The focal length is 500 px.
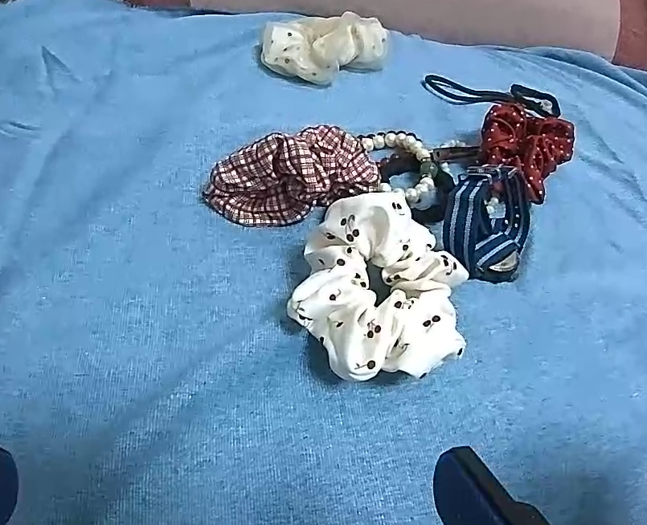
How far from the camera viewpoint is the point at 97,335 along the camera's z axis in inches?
8.20

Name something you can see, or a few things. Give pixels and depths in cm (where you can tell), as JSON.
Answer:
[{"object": "blue striped band", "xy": [487, 222]}, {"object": "blue cloth", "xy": [111, 292], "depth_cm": 22.7}, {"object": "red checked scrunchie", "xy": [287, 175], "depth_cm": 26.0}, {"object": "cream dotted scrunchie", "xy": [324, 46], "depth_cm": 39.4}, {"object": "red dotted scrunchie", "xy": [528, 142], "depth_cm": 32.2}, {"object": "pearl bracelet", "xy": [400, 146]}]

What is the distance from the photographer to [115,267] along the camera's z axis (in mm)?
238

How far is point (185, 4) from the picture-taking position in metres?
0.55

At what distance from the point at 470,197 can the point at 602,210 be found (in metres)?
0.17

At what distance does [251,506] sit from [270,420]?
1.50 inches

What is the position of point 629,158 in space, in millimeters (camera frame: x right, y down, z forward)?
(302, -105, 408)

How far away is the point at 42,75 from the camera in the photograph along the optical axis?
372 millimetres

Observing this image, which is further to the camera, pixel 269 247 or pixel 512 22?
pixel 512 22

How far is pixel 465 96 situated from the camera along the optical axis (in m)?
0.42

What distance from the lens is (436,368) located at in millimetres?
228

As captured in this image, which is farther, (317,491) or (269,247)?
(269,247)

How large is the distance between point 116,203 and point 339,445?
0.18 meters

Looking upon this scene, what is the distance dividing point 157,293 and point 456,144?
0.24 meters

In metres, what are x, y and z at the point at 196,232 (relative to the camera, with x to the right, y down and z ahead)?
(-0.069, -0.017, 0.264)

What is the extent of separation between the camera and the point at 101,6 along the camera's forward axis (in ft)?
1.67

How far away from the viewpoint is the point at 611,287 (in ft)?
0.95
